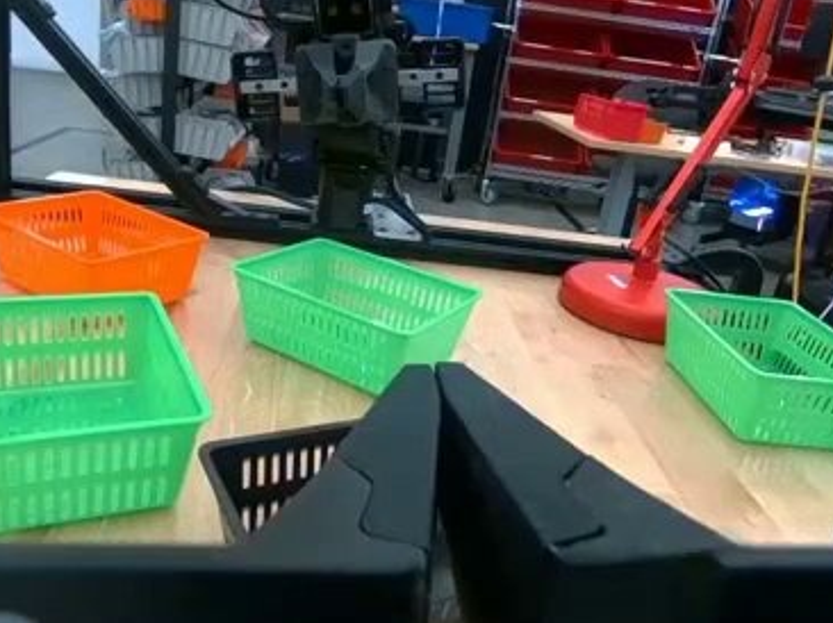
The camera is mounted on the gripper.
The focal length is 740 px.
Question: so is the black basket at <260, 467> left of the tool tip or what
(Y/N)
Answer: Y

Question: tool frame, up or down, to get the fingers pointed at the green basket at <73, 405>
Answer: Down

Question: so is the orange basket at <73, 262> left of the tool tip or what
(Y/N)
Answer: Y

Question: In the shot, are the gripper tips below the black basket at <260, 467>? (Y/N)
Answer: N

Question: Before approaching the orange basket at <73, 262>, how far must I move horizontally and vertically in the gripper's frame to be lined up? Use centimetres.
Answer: 20.2 centimetres to the left, then 11.6 centimetres down

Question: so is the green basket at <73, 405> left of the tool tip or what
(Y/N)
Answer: Y

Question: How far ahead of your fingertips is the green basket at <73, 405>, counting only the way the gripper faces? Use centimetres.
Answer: Approximately 26.7 centimetres

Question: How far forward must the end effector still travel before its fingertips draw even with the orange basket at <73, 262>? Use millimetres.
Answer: Approximately 367 millimetres

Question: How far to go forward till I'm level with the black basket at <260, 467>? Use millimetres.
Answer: Approximately 175 millimetres

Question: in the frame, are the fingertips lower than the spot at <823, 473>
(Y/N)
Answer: N

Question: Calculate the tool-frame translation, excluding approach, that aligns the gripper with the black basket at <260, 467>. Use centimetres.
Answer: 5.4 centimetres to the left, then 14.0 centimetres down

